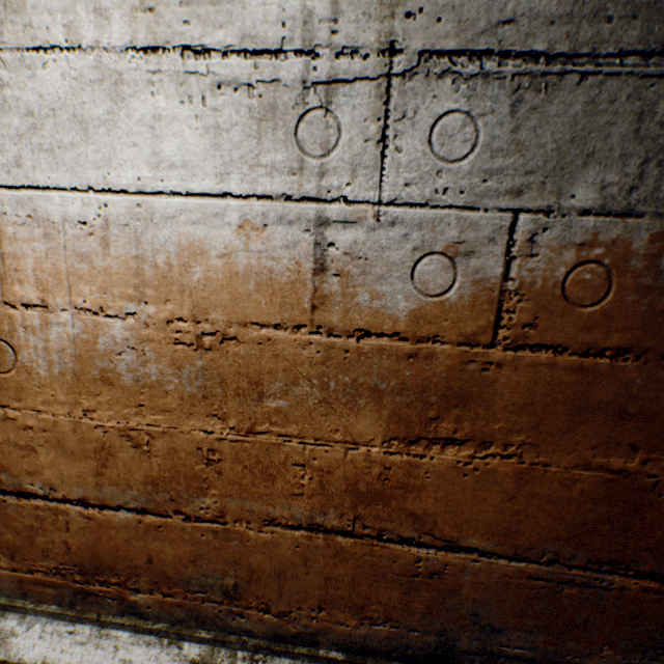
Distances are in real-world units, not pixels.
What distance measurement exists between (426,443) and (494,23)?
40.5 inches

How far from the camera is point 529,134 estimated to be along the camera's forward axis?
30.5 inches

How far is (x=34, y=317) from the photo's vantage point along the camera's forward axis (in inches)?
39.1

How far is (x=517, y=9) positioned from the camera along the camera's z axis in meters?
0.73

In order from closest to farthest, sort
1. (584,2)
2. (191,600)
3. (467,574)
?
1. (584,2)
2. (467,574)
3. (191,600)

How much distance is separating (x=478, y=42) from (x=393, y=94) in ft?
0.69

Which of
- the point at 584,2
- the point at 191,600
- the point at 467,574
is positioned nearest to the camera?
the point at 584,2

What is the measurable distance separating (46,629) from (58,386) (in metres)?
0.92

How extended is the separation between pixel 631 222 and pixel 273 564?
139 cm

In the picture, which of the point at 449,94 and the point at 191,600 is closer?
the point at 449,94

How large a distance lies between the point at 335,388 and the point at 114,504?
848mm

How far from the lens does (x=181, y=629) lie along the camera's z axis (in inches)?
45.4

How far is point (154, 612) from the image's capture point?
1.17 m

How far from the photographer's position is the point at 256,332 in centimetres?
93

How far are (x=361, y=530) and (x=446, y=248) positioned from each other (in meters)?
0.86

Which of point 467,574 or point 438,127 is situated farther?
point 467,574

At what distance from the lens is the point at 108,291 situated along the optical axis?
0.95m

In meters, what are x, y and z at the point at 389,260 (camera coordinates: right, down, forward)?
(0.15, -0.18, 0.86)

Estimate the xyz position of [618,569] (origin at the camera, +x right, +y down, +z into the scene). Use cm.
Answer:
(83, 68, 96)

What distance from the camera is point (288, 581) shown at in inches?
42.6

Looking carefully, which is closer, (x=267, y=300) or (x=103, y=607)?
(x=267, y=300)

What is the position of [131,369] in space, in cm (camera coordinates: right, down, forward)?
(-60, 11, 99)

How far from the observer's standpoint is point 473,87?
77 cm
